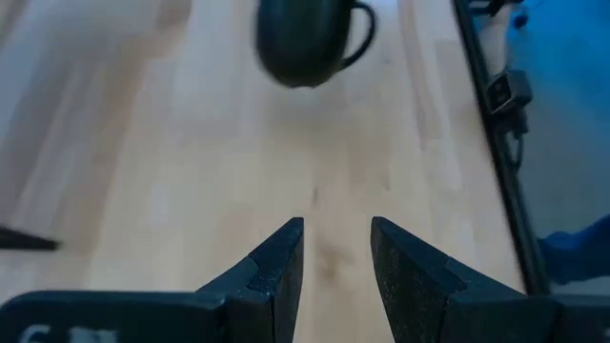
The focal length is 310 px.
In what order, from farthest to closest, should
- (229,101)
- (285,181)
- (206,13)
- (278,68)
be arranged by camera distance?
1. (206,13)
2. (229,101)
3. (285,181)
4. (278,68)

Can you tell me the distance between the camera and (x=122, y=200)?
1.148ft

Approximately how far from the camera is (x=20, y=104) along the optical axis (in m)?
0.389

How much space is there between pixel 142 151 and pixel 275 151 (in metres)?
0.163

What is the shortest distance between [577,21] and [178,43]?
2.272 metres

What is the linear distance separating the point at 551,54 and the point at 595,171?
67.9 cm

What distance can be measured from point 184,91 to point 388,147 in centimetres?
28.1

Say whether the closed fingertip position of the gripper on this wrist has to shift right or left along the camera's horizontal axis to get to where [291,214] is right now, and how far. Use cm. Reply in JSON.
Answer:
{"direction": "left", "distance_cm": 2.9}

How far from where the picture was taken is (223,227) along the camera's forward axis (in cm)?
34.5

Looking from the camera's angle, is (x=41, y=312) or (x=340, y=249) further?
(x=340, y=249)

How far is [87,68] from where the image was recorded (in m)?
0.417

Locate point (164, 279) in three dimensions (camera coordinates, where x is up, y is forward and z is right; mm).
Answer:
(-109, 320, -149)

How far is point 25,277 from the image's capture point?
0.312 metres

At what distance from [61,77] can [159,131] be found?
16.4 cm

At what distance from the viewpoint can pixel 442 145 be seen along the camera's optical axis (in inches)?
16.01

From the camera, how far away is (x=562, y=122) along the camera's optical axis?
1.454 metres

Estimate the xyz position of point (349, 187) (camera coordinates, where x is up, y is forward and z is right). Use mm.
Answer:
(-15, 374, 50)

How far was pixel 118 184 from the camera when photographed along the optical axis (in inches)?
14.06

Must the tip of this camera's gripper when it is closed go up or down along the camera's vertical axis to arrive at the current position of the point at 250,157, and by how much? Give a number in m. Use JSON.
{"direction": "up", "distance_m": 0.040}

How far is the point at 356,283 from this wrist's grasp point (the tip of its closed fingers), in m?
0.246

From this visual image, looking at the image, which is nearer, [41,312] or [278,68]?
[41,312]

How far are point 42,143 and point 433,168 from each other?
484 millimetres

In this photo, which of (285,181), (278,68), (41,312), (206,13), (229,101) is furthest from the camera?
(206,13)

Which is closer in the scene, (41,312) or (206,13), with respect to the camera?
(41,312)

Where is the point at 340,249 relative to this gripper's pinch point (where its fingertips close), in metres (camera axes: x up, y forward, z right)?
(-0.064, 0.235, 0.027)

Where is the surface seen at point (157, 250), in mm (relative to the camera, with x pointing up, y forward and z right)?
(-81, 331, -162)

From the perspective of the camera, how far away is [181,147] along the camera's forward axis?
381mm
